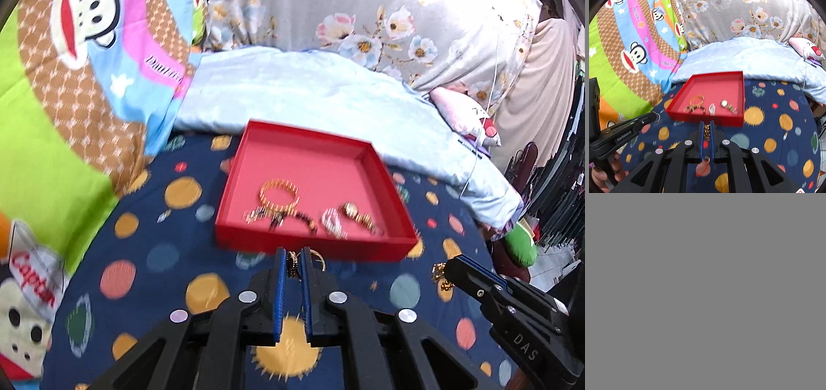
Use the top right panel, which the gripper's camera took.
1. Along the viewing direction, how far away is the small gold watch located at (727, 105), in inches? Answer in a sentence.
The distance between the lens and the small gold watch located at (727, 105) is 11.9 in.
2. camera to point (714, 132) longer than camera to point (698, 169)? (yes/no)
No
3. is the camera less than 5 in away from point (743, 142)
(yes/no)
No
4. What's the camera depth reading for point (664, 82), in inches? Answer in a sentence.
The distance from the camera to point (664, 82) is 19.4 in.
